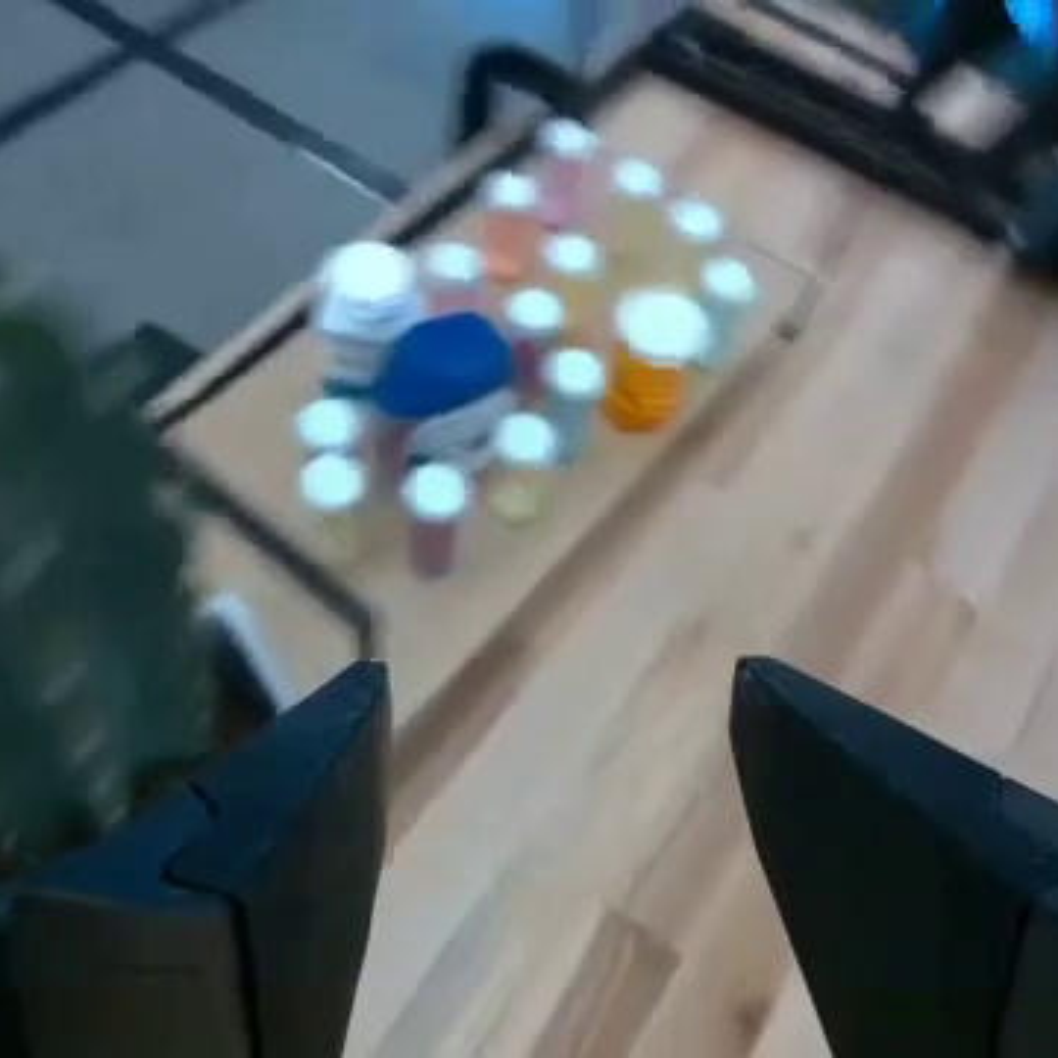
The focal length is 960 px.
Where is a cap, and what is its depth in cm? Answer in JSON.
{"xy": [662, 324], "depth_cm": 47.1}
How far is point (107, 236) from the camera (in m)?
1.77
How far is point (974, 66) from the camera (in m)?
0.42
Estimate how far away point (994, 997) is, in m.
0.06
